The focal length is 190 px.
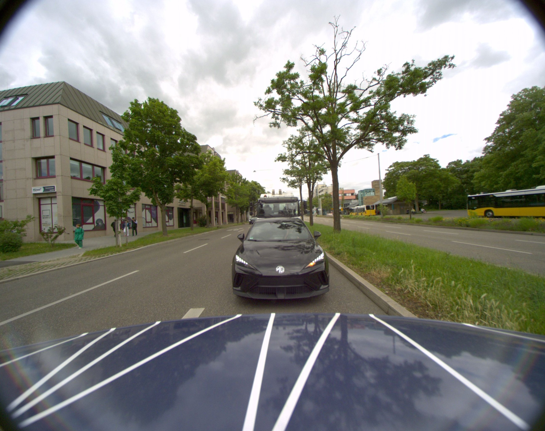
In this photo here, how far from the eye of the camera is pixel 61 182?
15349mm

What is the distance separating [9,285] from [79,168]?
16.5 m

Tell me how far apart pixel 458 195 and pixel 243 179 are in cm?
5762

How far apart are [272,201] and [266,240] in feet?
14.0

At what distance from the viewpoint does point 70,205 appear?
621 inches

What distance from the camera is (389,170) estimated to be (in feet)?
149

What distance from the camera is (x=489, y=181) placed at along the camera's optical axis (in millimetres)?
24677

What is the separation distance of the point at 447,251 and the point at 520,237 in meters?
7.72

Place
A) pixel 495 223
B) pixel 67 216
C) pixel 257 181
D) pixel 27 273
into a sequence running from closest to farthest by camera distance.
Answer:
1. pixel 27 273
2. pixel 495 223
3. pixel 67 216
4. pixel 257 181

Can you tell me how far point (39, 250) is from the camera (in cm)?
1161

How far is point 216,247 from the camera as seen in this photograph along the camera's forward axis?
11.1m

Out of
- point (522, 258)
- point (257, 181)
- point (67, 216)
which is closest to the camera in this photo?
point (522, 258)

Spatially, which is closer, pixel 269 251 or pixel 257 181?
pixel 269 251

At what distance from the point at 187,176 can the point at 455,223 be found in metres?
24.0

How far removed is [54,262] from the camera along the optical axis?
29.4ft

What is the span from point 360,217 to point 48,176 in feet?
138

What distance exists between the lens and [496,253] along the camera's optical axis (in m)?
7.09

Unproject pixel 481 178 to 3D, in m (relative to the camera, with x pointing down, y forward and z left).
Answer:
(-5.16, 25.14, -27.34)

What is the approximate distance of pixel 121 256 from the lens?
9.09 m

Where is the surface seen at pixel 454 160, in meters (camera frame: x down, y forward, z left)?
(-16.44, 55.37, -52.45)

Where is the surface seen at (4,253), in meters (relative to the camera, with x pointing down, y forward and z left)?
(1.99, 10.79, 15.17)

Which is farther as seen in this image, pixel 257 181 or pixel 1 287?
pixel 257 181

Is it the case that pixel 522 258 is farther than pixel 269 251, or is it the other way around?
pixel 522 258
